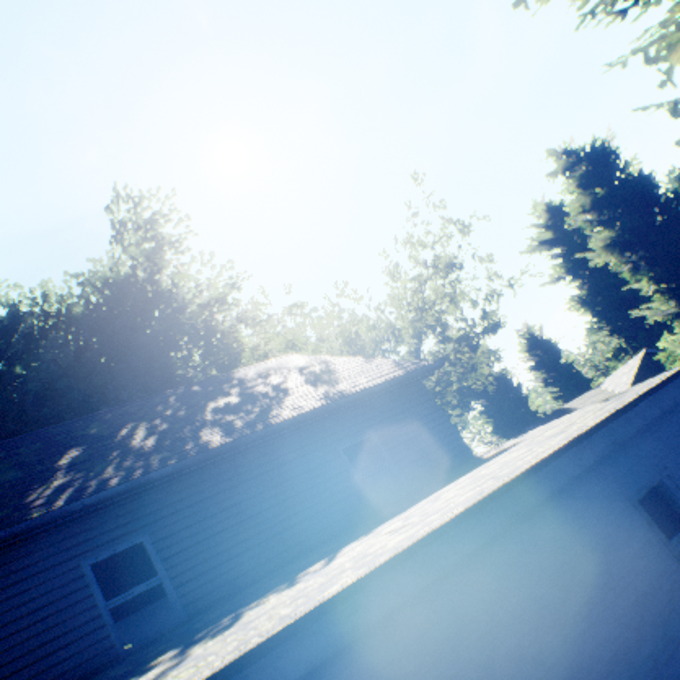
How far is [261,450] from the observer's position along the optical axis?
33.5 feet

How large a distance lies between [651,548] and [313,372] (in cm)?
1024

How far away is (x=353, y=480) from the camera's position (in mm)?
10452

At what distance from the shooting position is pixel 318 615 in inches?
151

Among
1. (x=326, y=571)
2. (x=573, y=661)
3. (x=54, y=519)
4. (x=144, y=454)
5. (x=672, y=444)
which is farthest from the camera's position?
(x=144, y=454)

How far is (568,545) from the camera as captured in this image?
5.11 meters

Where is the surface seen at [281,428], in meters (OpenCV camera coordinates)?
(-1.14, 1.79, 10.21)

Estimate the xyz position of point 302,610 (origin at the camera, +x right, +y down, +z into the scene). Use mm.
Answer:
(-291, 2128, 3866)

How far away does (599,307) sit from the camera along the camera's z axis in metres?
48.9

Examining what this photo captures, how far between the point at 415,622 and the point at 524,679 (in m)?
1.09

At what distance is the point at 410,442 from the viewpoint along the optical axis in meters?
11.5

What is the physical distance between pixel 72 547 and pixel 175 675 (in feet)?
17.0

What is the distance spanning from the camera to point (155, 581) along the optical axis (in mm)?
8167

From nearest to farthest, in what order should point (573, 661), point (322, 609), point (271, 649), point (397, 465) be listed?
point (271, 649) < point (322, 609) < point (573, 661) < point (397, 465)

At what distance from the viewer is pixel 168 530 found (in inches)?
342

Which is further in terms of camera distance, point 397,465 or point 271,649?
point 397,465

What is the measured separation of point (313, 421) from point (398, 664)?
717 centimetres

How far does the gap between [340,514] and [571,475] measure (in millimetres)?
5327

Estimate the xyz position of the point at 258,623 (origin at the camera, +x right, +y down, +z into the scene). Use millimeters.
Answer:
(-702, 2467, 4282)

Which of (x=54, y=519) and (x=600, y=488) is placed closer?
(x=600, y=488)

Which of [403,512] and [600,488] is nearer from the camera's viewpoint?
[600,488]

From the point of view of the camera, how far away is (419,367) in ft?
41.8

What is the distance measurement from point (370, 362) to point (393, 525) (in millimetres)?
8351
